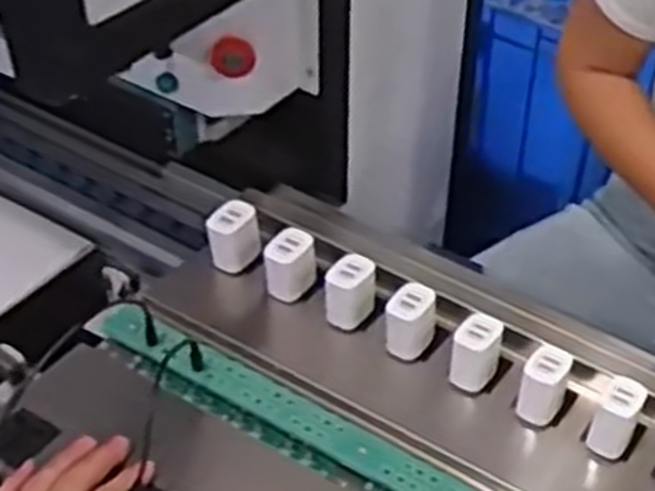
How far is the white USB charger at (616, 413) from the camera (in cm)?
76.8
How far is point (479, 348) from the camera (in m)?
0.80
